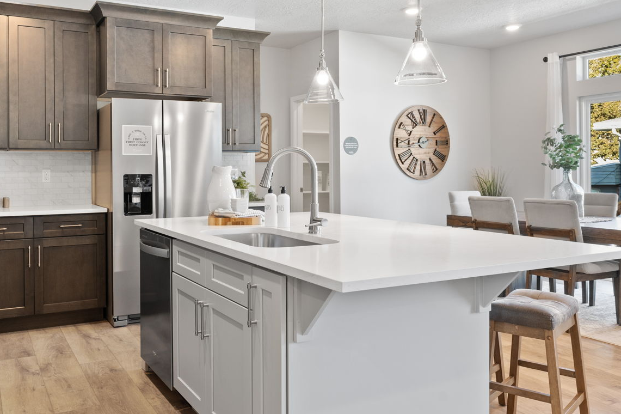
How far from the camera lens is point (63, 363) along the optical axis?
3.50m

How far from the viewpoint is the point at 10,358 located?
11.8 feet

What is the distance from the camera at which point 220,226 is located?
292 centimetres

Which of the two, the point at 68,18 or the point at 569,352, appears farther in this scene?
the point at 68,18

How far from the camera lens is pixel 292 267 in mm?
1753

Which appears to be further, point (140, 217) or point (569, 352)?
point (140, 217)

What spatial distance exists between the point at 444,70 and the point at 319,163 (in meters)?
1.87

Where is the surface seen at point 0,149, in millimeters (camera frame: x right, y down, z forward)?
(-2301, -426, 4231)

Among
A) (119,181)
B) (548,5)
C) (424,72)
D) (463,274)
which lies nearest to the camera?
(463,274)

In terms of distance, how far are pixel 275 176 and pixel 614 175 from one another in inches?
140

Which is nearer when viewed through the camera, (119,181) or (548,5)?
(119,181)

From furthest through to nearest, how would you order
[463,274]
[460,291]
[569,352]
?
1. [569,352]
2. [460,291]
3. [463,274]

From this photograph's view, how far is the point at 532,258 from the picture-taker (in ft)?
6.28

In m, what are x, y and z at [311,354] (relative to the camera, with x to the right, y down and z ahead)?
(0.00, 0.45, 1.87)

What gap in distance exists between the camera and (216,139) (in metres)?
4.68

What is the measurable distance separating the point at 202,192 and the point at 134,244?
67 cm

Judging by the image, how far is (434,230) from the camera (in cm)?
281

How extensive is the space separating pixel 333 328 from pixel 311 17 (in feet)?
14.0

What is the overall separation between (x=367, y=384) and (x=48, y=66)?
3.60 m

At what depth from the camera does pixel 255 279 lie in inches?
80.0

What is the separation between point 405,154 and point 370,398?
16.3ft

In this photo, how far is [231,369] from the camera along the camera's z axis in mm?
2228

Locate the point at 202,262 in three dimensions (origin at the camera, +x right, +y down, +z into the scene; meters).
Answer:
(-0.46, 0.23, 2.49)
